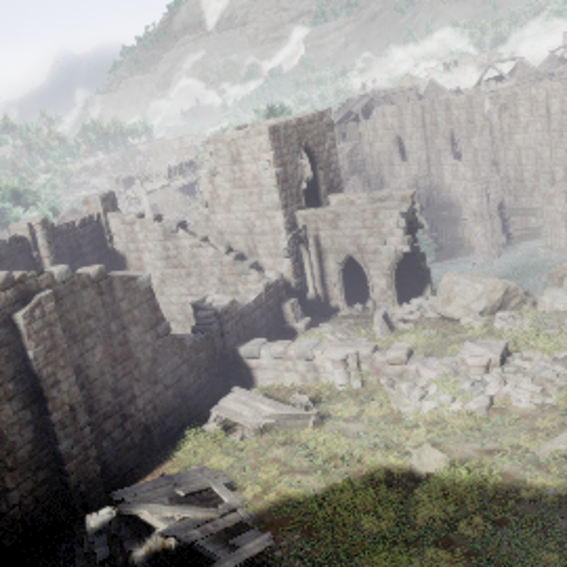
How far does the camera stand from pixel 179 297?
109 feet

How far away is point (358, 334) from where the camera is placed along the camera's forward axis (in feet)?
97.8

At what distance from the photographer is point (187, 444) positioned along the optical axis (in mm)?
22711

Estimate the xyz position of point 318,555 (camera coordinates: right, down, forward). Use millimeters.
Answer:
(723, 6250, 15330)

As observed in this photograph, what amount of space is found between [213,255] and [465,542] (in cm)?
1956

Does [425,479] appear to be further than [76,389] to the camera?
No

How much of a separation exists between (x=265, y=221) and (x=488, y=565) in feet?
77.7

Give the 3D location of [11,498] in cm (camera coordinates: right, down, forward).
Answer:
(-747, 593, 1727)

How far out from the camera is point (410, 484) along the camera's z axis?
1763 cm

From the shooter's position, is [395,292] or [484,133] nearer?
[395,292]

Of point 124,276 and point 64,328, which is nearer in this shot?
point 64,328

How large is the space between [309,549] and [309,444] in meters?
5.19

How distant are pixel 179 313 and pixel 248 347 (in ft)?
27.8

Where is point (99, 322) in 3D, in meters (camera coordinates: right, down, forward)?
(-5.86, 1.26, 20.59)

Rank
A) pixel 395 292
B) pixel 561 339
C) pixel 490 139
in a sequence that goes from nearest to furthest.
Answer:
pixel 561 339 < pixel 395 292 < pixel 490 139

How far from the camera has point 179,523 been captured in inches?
628

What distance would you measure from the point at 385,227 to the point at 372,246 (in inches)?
48.3

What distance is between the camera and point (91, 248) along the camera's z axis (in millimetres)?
33261

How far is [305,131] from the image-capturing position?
36.1 meters

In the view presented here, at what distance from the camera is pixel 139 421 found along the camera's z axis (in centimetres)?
2211

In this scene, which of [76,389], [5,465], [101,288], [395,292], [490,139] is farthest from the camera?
[490,139]

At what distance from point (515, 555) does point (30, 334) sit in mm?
12749

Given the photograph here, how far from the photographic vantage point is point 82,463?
62.8 feet
